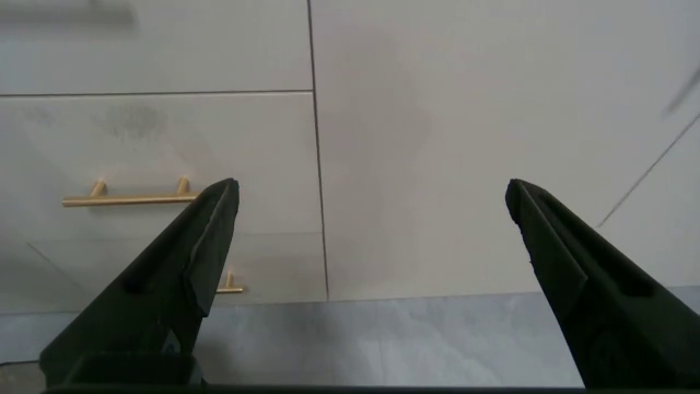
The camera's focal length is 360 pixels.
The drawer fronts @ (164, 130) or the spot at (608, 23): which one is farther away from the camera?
drawer fronts @ (164, 130)

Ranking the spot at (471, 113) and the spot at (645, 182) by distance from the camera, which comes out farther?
spot at (645, 182)

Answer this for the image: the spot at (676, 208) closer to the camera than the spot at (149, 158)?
No.

